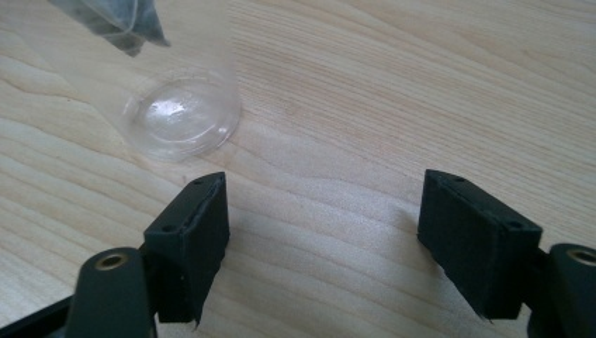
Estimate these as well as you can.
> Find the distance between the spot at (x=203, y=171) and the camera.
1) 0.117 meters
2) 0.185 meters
1)
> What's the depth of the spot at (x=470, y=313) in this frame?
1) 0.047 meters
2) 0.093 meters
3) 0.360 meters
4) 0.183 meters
2)
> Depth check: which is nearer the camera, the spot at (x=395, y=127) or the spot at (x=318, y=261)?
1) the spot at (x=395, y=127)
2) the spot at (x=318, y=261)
2)
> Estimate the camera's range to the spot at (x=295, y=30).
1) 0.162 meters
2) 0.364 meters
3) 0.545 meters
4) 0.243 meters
1)
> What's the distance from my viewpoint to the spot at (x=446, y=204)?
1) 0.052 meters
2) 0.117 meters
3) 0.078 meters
3)
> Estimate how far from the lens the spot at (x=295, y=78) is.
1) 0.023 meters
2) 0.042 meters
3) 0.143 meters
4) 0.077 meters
3)
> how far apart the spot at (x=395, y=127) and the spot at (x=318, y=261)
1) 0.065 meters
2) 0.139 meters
1)
